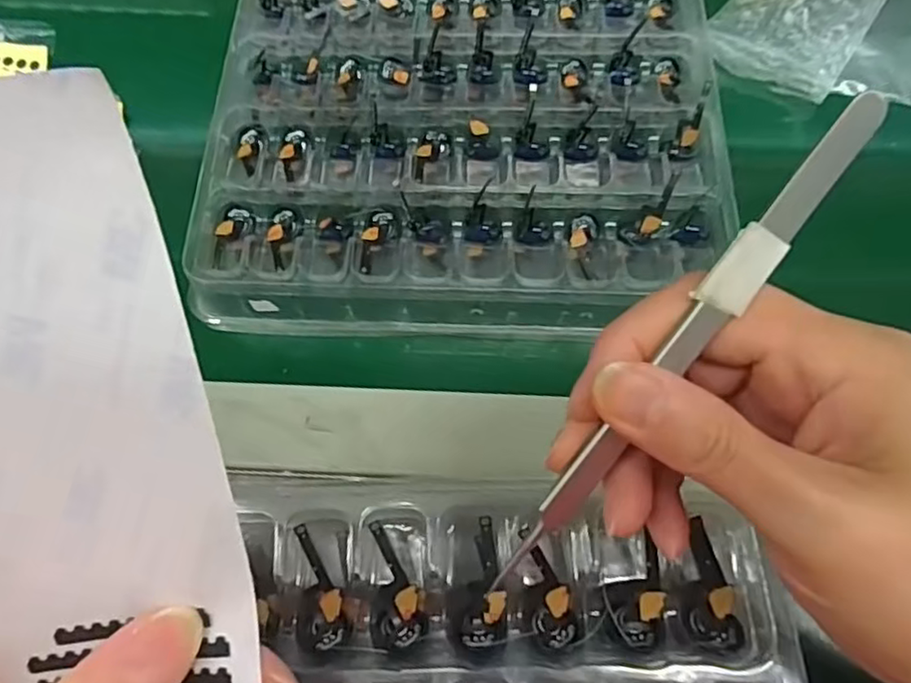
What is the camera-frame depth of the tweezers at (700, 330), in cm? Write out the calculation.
Edge pixels: (882, 94), (489, 594)
True span across the line of sight ≈ 15.9 cm
Span in pixels = √((882 − 489)² + (594 − 94)²) = 636 px
Focal length ≈ 640 px
Distance from the camera = focal length × true span / span in pixels = 640 × 15.9 / 636 = 16.0 cm
